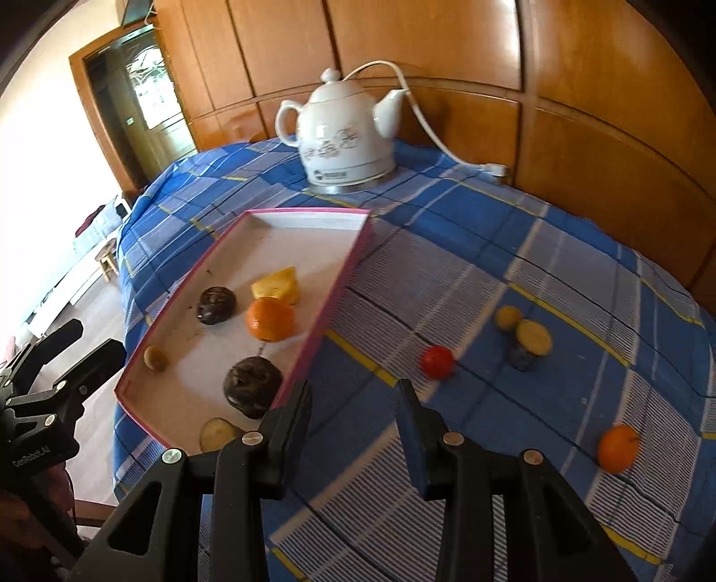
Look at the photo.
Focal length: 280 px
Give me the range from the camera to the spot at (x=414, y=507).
Approximately 143 mm.
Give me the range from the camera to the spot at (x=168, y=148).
Approximately 2846 mm.
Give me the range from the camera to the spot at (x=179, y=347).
Approximately 250 mm.
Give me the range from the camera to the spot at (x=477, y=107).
Approximately 312 mm.
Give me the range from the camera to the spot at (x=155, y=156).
Approximately 2757 mm.
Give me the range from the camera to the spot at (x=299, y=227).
Approximately 339 mm.
